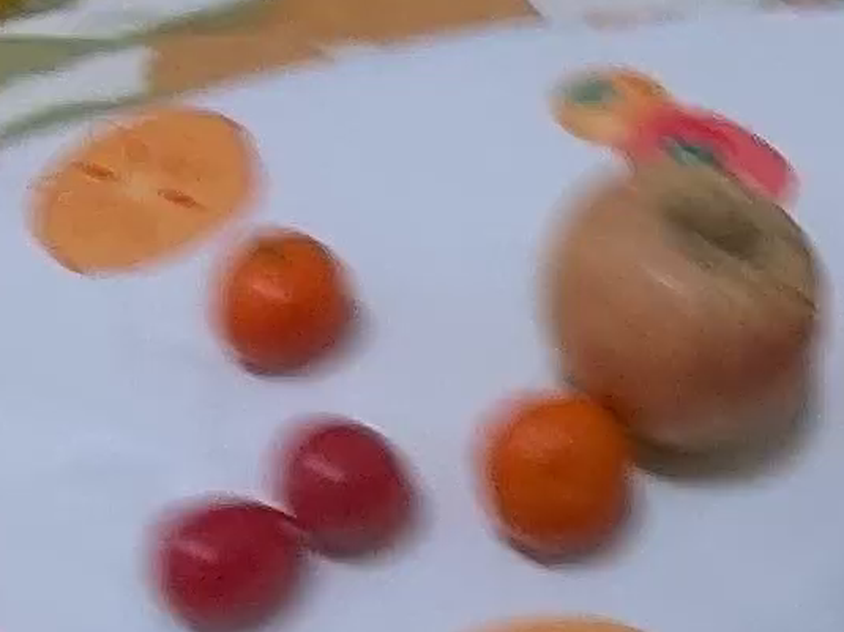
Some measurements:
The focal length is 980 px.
Which way does the apple travel if it's shoved inward, toward the photo's middle, right or left? Answer in JSON. Answer: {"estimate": "left"}
Would pulling the apple to the right bring it closer to the centre of the photo? Answer in JSON. Answer: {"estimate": "no"}
